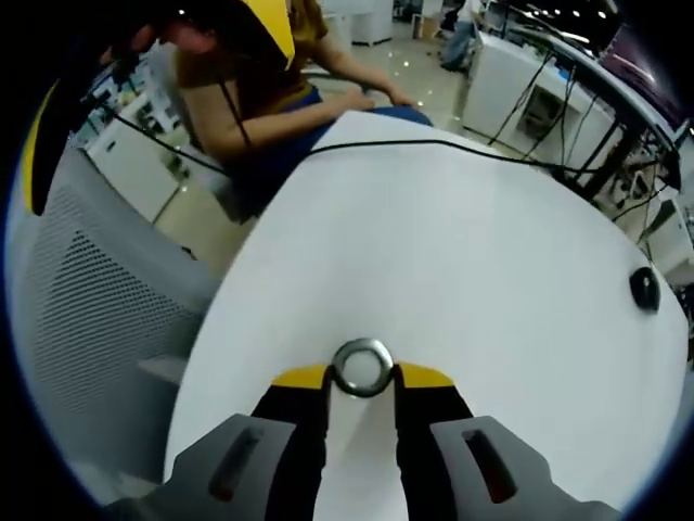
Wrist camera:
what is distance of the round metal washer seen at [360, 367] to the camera 12 cm.
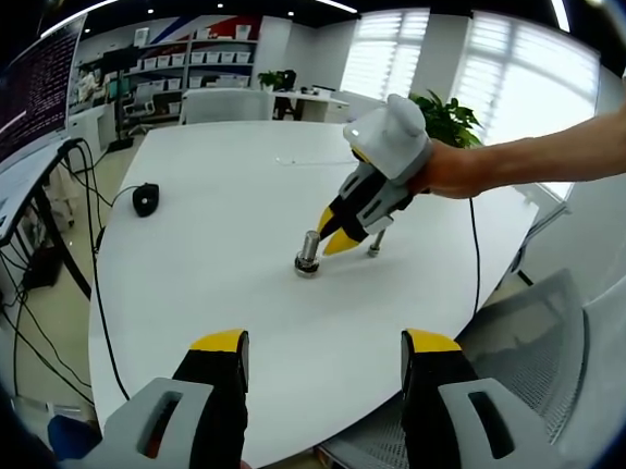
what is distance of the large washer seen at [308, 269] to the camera 32 cm.
